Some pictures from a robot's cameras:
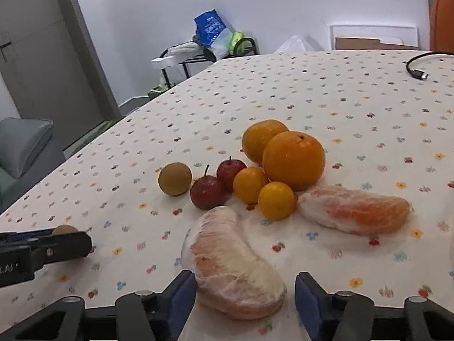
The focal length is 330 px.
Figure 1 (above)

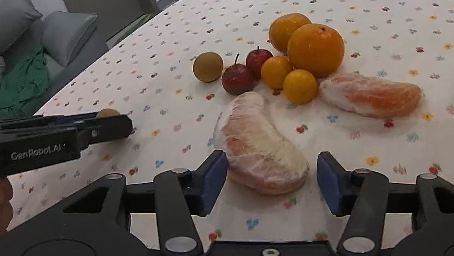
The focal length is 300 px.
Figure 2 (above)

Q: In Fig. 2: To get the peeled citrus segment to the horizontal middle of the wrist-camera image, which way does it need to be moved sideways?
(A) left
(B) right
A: (A)
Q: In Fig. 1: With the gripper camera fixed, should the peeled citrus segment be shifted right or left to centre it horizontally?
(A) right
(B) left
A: (B)
